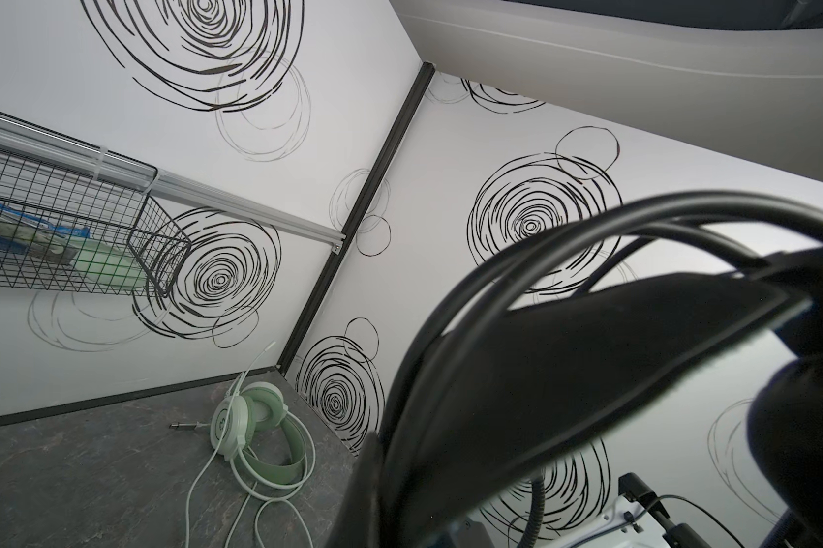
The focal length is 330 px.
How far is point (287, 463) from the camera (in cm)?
70.2
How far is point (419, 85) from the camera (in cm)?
92.7
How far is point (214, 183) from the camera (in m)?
0.632
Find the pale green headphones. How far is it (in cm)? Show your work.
Location: (242, 419)
Endpoints: (235, 398), (285, 486)
Apparent span = √((285 − 235)² + (486 − 398)²) = 101 px
Physical span ≈ 18.6 cm
Distance = focal length × physical span / apparent span = 330 × 18.6 / 101 = 60.8 cm
